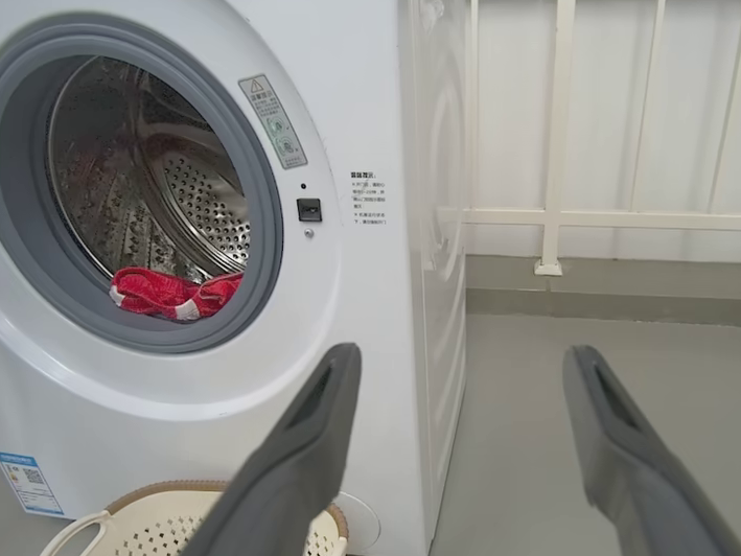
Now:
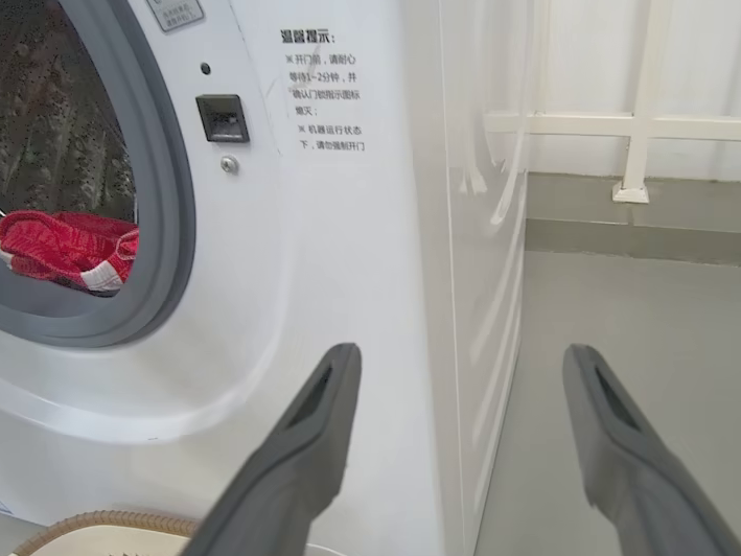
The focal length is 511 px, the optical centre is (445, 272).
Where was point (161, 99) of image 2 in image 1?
[275, 200]
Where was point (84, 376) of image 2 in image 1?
[172, 376]
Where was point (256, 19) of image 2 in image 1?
[338, 165]
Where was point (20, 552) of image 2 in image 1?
[109, 509]
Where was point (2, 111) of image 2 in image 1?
[96, 201]
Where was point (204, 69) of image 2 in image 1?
[302, 186]
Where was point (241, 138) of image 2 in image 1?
[317, 219]
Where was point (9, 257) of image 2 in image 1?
[122, 297]
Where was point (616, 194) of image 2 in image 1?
[536, 269]
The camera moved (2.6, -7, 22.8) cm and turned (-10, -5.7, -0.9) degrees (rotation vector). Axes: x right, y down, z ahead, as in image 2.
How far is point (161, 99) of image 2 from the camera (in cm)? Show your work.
Same point in image 1: (275, 200)
Lens distortion: small
Without the rotation = (275, 200) rotated by (10, 5.7, 0.9) degrees = (326, 107)
Disparity in x = 326 − 161 = 165 px
Pixels from centre = 326 − 445 = -119 px
Depth = (focal length × move right − pixels from centre × move ahead) / disparity = (511 × 2.6 − (-119) × 22.8) / 165 = (1328.6 − (-2713.2)) / 165 = 4041.8 / 165 = 24.5 cm
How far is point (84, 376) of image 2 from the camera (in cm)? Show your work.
Same point in image 1: (172, 376)
Lens distortion: small
Without the rotation = (172, 376) rotated by (10, 5.7, 0.9) degrees = (238, 279)
Disparity in x = 238 − 84 = 154 px
Pixels from centre = 238 − 445 = -207 px
Depth = (focal length × move right − pixels from centre × move ahead) / disparity = (511 × 2.6 − (-207) × 22.8) / 154 = (1328.6 − (-4719.6)) / 154 = 6048.2 / 154 = 39.3 cm
